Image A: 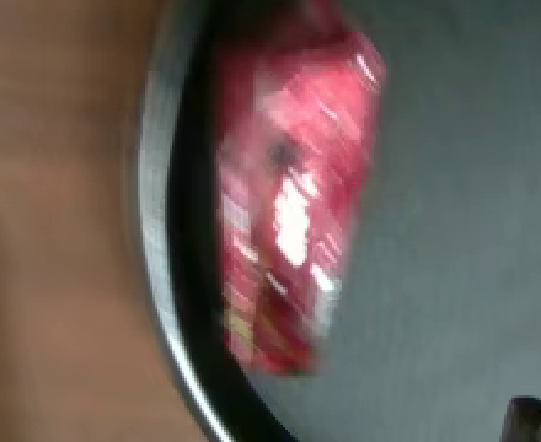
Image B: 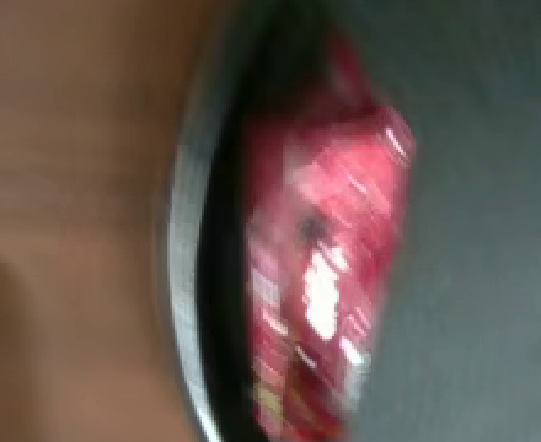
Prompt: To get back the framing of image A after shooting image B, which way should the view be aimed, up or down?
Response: Down.

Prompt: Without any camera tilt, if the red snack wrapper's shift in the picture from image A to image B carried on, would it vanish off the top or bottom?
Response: Bottom.

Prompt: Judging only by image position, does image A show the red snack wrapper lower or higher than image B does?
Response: Higher.

